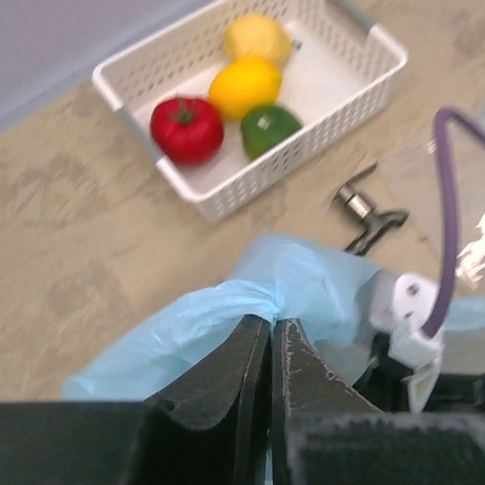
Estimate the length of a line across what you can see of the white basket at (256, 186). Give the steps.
True size: about 21.9 cm
Edges: (206, 5), (311, 158)
Size in the image = sqrt((311 - 206)^2 + (158 - 5)^2) = 186 px
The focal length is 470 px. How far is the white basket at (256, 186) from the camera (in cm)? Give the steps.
Depth = focal length * true size / size in the image = 470 * 21.9 / 186 = 55.3 cm
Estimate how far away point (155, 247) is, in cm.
51.5
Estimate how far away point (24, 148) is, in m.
0.561
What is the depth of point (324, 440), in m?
0.032
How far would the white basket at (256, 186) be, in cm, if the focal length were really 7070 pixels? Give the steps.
Depth = focal length * true size / size in the image = 7070 * 21.9 / 186 = 832.4 cm
